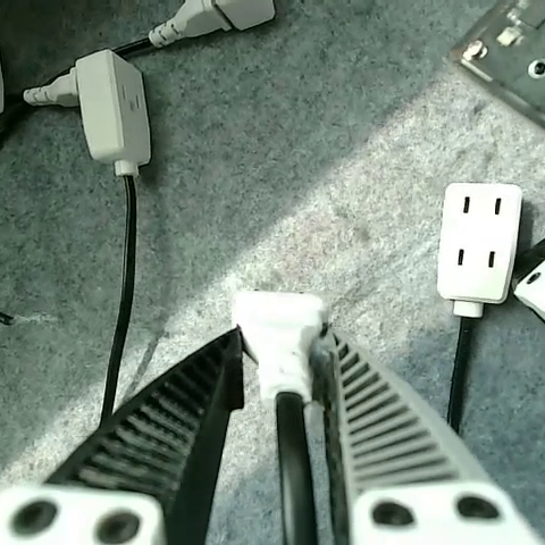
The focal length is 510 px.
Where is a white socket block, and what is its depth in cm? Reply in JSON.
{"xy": [116, 108], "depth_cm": 23.2}
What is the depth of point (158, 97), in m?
0.260
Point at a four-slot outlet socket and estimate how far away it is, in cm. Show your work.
Location: (478, 244)
Opposite edges: (472, 302), (484, 182)
Apparent size = sqrt((484 - 472)^2 + (302 - 182)^2) = 121 px
Actual size ≈ 5.2 cm
Distance from the camera = focal length * actual size / apparent size = 510 * 5.2 / 121 = 21.9 cm
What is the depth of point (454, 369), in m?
0.229
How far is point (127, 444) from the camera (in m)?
0.090
